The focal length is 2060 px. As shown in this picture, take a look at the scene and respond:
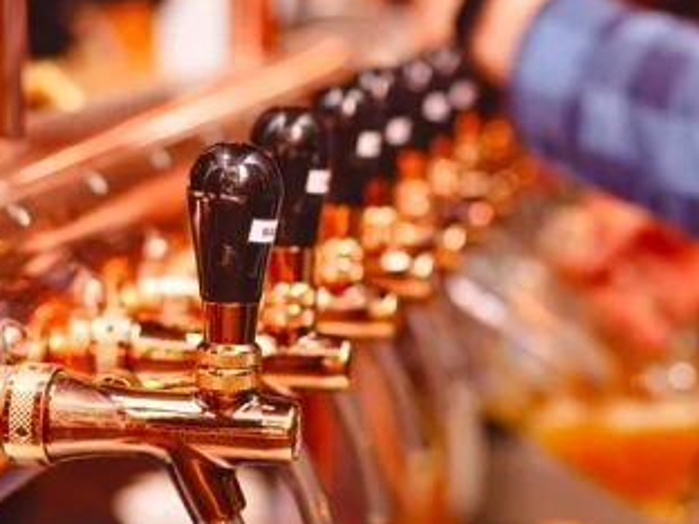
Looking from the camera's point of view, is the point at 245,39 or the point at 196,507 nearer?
the point at 196,507

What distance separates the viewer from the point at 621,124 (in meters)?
1.56

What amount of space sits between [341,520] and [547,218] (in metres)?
0.57

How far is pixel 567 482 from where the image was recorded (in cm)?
276

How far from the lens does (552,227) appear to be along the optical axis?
2075 mm

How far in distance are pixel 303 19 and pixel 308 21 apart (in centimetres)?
4

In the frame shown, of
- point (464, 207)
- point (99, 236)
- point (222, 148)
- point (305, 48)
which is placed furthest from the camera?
point (305, 48)

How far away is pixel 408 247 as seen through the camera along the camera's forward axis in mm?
1260

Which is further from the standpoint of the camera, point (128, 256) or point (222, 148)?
point (128, 256)

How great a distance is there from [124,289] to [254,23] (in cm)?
91

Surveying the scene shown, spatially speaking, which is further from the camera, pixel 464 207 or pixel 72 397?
pixel 464 207

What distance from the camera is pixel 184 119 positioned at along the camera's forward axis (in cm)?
138

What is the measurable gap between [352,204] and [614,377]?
2.70 ft

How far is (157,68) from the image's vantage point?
96.1 inches

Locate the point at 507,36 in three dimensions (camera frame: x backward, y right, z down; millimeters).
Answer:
(-1634, 125, -179)

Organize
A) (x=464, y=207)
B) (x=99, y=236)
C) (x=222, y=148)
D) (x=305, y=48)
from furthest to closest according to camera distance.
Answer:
1. (x=305, y=48)
2. (x=464, y=207)
3. (x=99, y=236)
4. (x=222, y=148)

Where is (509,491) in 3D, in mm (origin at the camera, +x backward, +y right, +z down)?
(-2781, 217, 312)

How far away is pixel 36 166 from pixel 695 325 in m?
1.64

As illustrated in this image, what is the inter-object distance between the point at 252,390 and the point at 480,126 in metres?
0.90

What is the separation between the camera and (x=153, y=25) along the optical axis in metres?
2.99

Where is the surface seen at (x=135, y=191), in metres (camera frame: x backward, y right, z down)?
(-1.17, -0.12, -0.04)

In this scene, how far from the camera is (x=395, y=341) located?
140 centimetres

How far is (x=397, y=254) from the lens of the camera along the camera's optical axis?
124 centimetres
